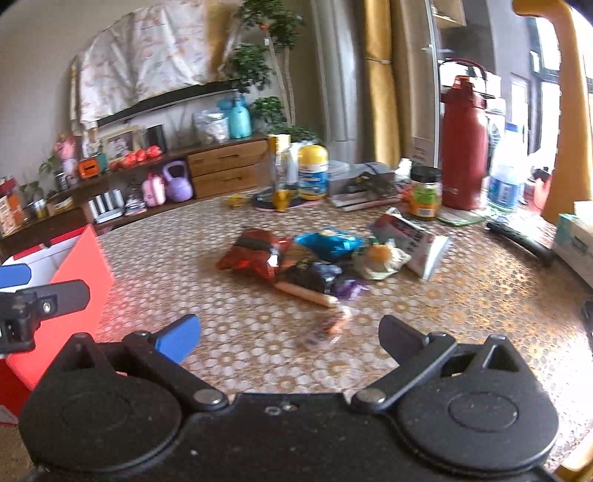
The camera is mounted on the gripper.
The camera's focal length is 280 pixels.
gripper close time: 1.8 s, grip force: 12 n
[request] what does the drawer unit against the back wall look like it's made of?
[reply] brown wood
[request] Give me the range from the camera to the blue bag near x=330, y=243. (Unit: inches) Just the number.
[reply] 14.0
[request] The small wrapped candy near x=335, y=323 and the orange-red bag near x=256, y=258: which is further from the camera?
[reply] orange-red bag
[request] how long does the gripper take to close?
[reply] 1.8 s
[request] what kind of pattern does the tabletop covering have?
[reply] it has a repeating pattern of small rounded, flower-like shapes.
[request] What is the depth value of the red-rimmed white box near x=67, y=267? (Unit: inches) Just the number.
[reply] 9.6
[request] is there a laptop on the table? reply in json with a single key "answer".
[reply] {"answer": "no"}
